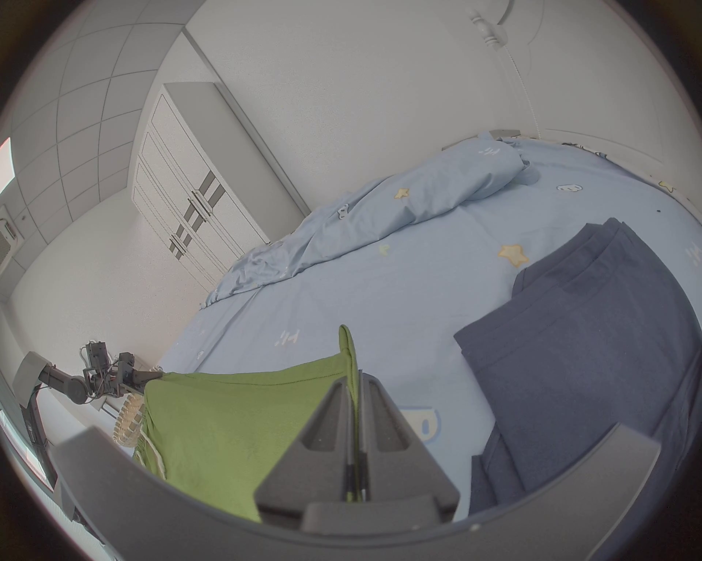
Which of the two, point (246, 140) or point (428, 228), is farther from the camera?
point (246, 140)

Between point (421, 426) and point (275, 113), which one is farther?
point (275, 113)

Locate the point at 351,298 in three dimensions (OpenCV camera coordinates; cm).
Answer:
(0.2, 2.7, 28.6)

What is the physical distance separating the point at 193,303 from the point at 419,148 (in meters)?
2.91

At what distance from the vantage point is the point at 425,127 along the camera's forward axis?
93.5cm

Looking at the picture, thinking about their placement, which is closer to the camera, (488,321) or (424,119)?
(488,321)

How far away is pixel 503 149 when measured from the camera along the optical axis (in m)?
0.28

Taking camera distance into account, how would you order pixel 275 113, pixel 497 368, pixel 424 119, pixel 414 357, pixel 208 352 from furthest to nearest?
pixel 275 113
pixel 424 119
pixel 208 352
pixel 414 357
pixel 497 368

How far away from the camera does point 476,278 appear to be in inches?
7.28

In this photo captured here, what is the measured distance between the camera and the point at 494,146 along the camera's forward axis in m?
0.30

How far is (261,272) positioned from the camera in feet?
2.04

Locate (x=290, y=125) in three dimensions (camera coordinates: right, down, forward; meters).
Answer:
(-0.434, -1.142, 1.115)

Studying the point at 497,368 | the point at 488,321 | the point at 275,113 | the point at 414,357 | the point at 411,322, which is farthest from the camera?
the point at 275,113

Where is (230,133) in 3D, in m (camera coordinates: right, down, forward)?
(-0.889, -1.099, 1.040)

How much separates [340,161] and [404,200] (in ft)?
3.67

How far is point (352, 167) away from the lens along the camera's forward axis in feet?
4.04

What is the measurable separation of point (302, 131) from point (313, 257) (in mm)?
1246

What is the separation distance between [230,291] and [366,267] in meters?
0.69

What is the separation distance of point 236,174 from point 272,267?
3.211ft

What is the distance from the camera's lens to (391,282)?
264 mm

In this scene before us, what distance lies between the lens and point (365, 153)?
3.764 feet

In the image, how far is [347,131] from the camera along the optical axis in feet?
3.53

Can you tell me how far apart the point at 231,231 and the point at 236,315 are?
1020 millimetres
